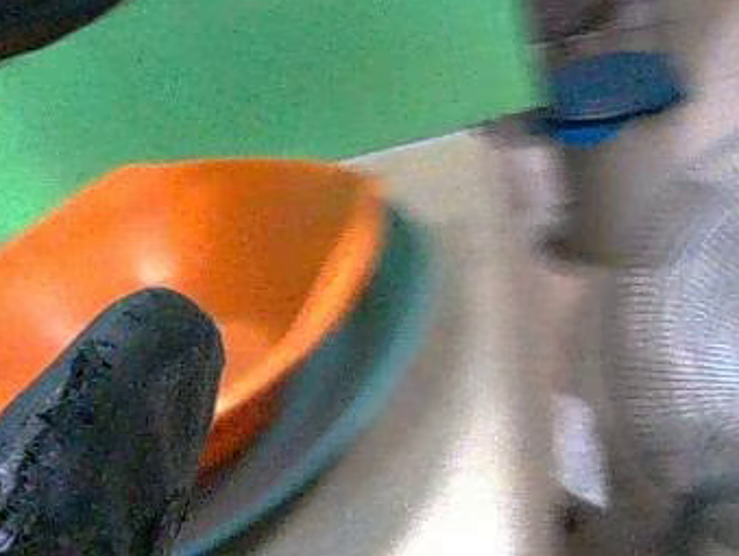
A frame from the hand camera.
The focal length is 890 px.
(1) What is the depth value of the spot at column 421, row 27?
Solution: 434 mm
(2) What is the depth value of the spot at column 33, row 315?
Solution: 355 mm
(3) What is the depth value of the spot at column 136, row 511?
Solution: 79 mm
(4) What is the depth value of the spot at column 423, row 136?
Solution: 469 mm
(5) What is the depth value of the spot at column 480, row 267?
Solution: 351 mm
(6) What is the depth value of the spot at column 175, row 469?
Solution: 89 mm
